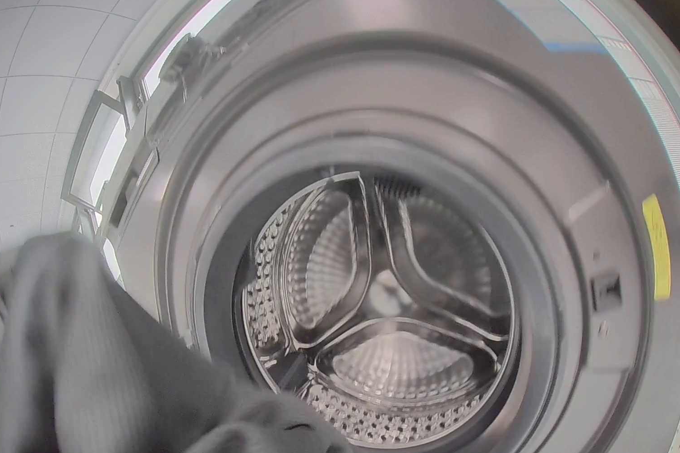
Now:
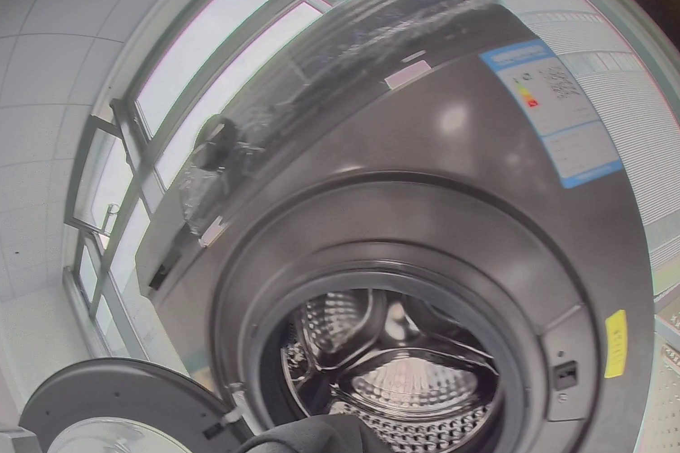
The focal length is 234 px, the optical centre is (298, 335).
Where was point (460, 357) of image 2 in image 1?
[455, 334]
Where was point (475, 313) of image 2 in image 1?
[481, 189]
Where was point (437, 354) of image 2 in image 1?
[429, 329]
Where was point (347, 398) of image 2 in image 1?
[325, 381]
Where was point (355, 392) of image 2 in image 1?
[334, 375]
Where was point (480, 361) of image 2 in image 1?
[477, 341]
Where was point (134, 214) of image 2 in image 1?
hidden
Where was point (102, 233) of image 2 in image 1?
[96, 210]
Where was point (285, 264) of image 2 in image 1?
[239, 162]
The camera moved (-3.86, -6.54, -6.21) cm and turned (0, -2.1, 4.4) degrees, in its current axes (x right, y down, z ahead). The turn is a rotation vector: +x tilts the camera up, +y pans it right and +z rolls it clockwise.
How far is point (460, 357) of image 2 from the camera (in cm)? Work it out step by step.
Match in image 1: (455, 334)
Lens distortion: too large to triangulate
Depth ~ 42.0 cm
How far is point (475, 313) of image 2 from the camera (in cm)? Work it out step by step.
Match in image 1: (481, 189)
Lens distortion: too large to triangulate
Depth ~ 14.7 cm
